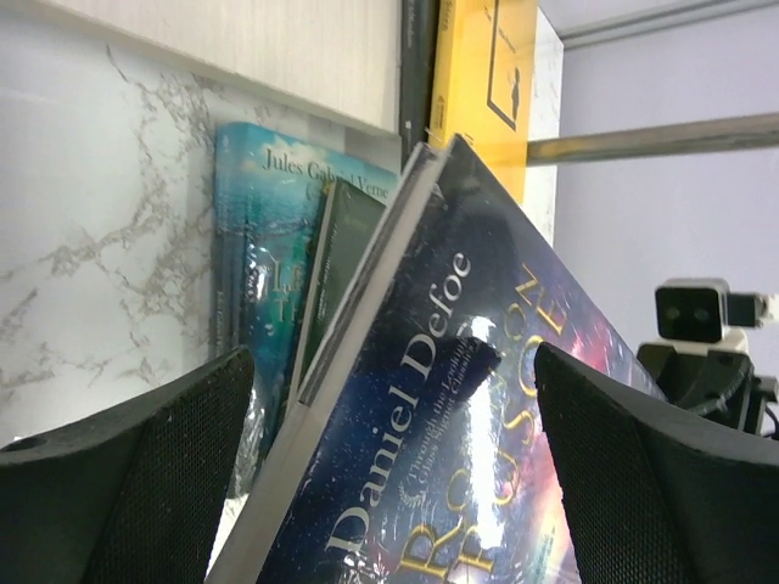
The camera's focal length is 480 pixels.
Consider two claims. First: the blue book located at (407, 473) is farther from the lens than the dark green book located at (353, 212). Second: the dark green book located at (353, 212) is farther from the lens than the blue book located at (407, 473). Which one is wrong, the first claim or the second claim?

the first claim

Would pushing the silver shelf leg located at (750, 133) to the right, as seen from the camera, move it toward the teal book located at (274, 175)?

no

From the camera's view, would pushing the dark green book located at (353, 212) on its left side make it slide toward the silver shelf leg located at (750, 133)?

yes

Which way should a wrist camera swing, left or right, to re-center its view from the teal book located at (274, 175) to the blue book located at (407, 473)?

right

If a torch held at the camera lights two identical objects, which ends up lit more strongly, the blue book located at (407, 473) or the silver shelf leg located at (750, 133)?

the blue book

